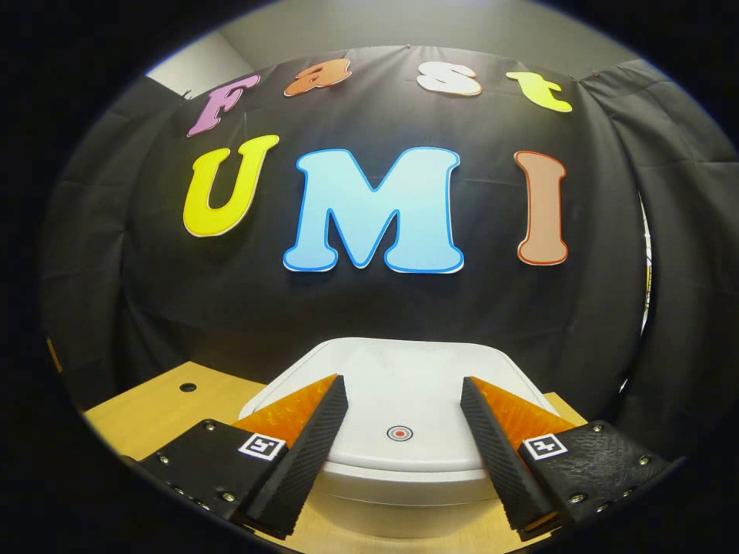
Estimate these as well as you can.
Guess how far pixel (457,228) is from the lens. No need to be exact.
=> Approx. 0.43 m.
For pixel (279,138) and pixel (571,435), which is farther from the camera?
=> Pixel (279,138).
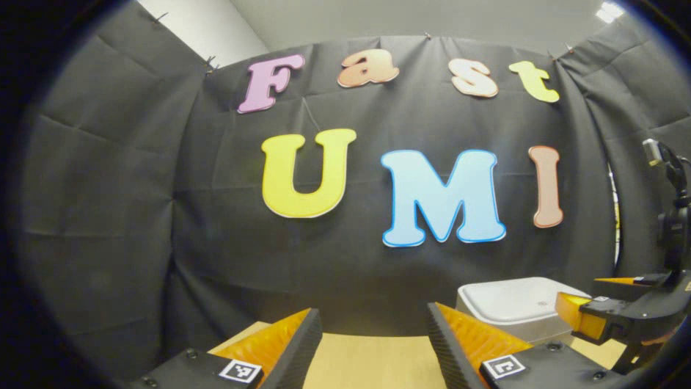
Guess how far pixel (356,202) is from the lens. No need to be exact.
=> Approx. 0.76 m.
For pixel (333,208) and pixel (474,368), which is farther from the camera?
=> Pixel (333,208).
